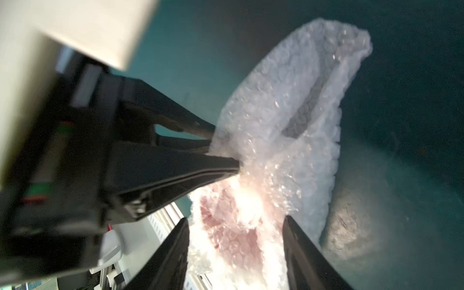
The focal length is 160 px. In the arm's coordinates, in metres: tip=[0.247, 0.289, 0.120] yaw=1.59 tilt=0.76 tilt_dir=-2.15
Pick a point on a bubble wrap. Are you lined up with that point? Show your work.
Bubble wrap: pixel (261, 194)
Where the gripper would land if it went straight down: (259, 211)
Error right in the image ≈ 0.001 m
Error up in the image ≈ 0.012 m
Image right, in the arm's axes = (cos(yaw), sin(yaw)) = (cos(1.59), sin(1.59)) = (-0.019, 1.000)
Image up, in the arm's axes = (-sin(yaw), cos(yaw)) = (-1.000, -0.019)
Move = error right * image right + error up * image up = 0.001 * (-0.019, 1.000) + 0.012 * (-1.000, -0.019) = (-0.012, 0.001) m
New position = tip + move = (0.247, 0.289) + (-0.012, 0.001) = (0.235, 0.290) m
Length of the move = sqrt((-0.012)^2 + 0.001^2) = 0.012 m
Lined up (within 0.02 m)? 0.012 < 0.02, so yes
